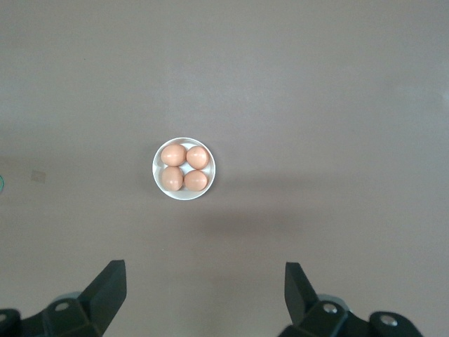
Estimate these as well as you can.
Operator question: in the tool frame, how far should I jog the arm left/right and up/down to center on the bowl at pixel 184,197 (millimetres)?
left by 66mm and down by 36mm
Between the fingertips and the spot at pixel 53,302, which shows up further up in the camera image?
the fingertips
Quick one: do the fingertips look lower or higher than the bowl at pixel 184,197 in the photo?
lower
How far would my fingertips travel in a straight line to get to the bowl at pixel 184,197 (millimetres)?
366mm
